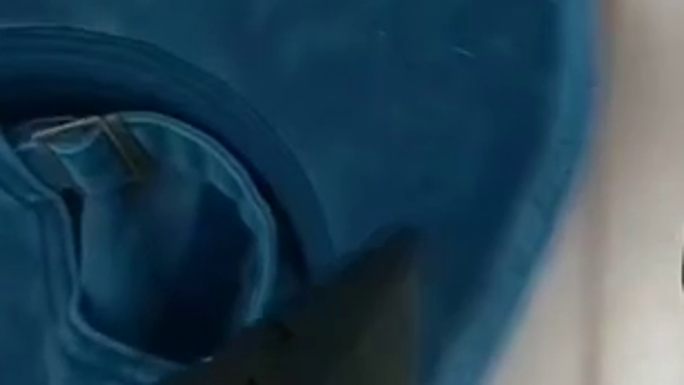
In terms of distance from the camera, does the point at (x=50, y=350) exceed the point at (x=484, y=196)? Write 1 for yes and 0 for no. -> 1
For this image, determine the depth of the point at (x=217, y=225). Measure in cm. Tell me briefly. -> 16 cm or so.
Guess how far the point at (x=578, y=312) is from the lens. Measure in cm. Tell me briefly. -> Approximately 15 cm.
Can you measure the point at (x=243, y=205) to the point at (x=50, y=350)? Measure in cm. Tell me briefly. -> They're about 5 cm apart.
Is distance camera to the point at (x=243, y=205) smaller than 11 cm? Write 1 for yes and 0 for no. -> 0
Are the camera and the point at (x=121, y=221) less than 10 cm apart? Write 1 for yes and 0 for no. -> 0
